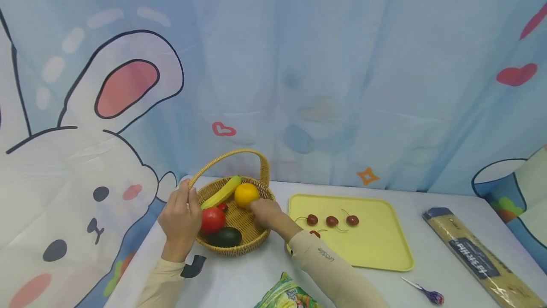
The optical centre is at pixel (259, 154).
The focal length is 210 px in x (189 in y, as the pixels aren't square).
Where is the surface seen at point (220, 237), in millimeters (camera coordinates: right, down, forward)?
(-99, 236, 536)

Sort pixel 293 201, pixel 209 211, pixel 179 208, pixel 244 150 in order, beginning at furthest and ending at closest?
pixel 293 201
pixel 209 211
pixel 244 150
pixel 179 208

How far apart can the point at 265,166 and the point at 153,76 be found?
15.49 inches

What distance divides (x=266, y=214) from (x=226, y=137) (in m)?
0.278

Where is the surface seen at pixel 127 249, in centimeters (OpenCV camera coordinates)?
(-35.8, 28.9, 57.2)

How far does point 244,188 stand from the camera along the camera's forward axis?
627 mm

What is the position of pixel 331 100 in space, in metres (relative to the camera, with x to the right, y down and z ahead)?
(0.174, -0.142, 0.501)

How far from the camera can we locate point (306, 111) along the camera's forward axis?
21.12 inches

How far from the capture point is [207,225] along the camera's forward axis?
0.563 metres

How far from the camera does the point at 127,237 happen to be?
1.891ft

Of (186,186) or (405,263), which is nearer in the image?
(186,186)

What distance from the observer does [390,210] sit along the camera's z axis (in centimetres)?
62.7

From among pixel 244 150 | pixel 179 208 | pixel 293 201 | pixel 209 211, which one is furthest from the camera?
pixel 293 201

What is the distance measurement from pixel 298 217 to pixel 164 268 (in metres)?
0.383

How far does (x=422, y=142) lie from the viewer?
0.526 metres

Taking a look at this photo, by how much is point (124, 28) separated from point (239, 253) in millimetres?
635

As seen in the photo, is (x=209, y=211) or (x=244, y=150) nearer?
(x=244, y=150)

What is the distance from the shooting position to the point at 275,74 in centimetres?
49.2

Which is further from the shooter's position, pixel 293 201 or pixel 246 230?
pixel 293 201

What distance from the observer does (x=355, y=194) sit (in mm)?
690

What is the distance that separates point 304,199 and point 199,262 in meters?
0.376

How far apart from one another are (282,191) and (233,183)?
0.621 ft

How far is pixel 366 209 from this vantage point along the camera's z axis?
0.638m
